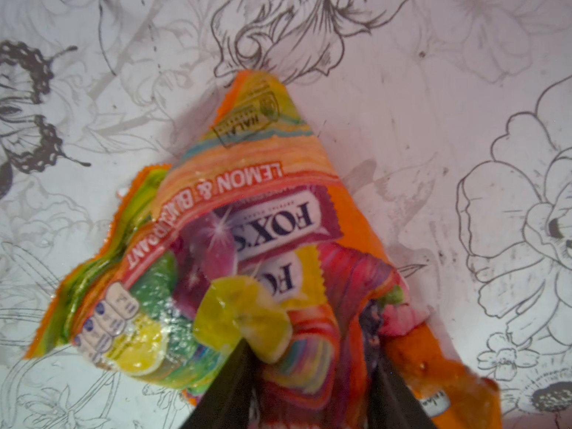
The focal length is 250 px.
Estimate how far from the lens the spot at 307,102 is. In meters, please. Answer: 0.102 m
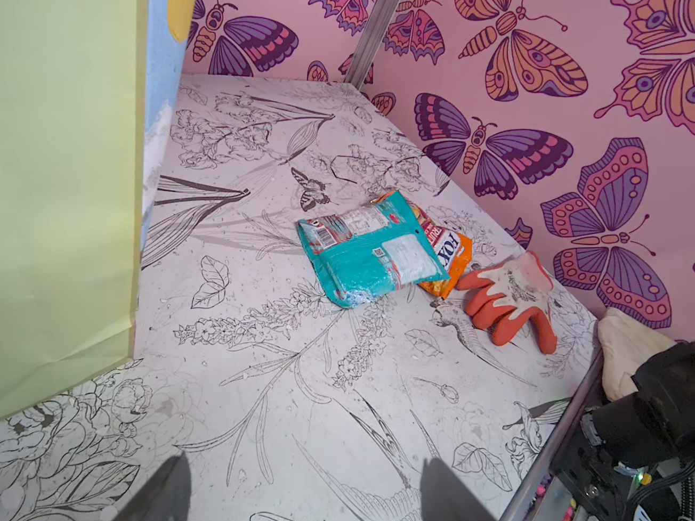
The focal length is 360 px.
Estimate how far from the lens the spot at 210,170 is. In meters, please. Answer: 0.462 m
